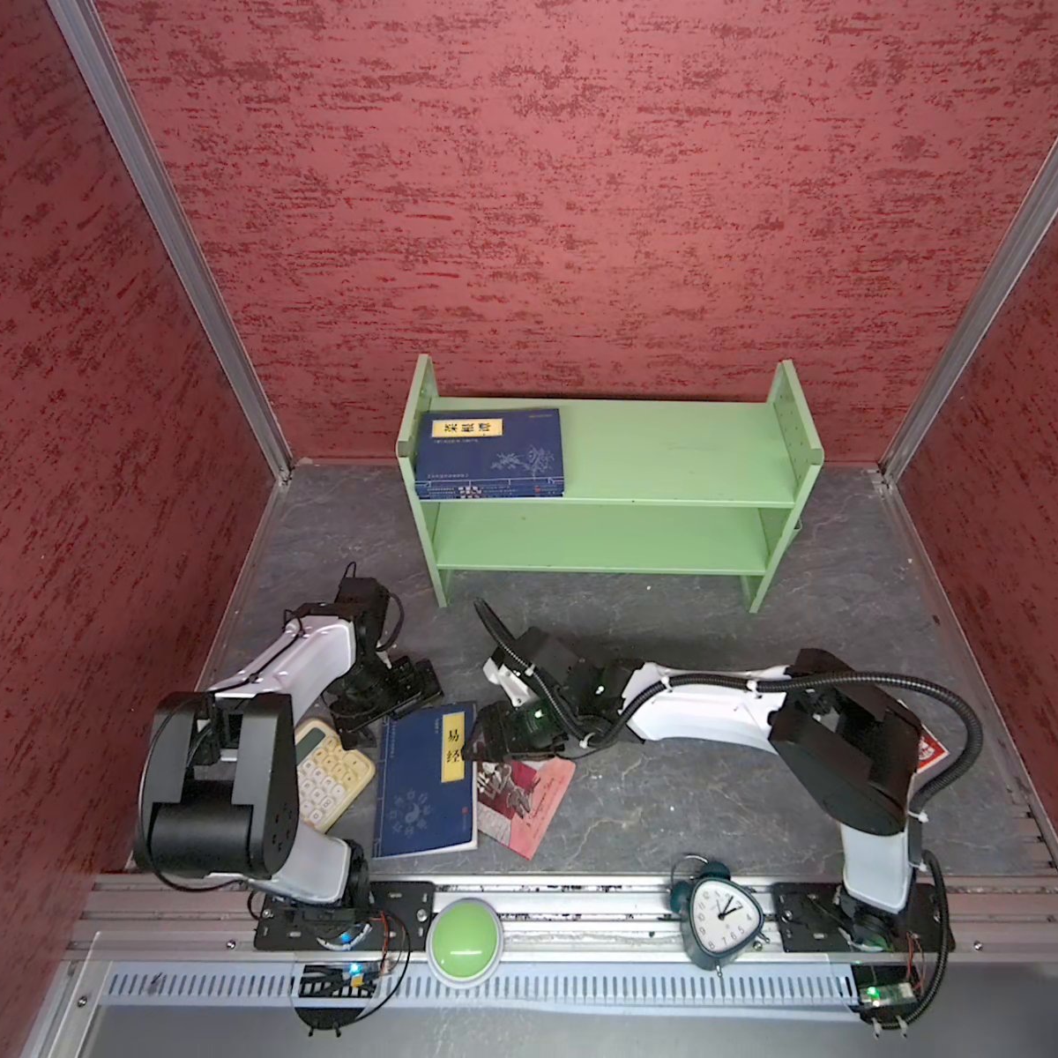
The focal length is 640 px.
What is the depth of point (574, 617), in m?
1.03
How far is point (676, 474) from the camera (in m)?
0.84
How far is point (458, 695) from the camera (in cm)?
93.9
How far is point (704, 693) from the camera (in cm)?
57.2
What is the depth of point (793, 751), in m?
0.48
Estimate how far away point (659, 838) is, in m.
0.82
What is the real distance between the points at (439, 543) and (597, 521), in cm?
24.3
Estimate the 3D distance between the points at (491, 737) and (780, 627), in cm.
50.9
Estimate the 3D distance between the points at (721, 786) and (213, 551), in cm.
85.9
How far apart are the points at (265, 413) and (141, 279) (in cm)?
32.9
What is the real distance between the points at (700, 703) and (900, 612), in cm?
63.5
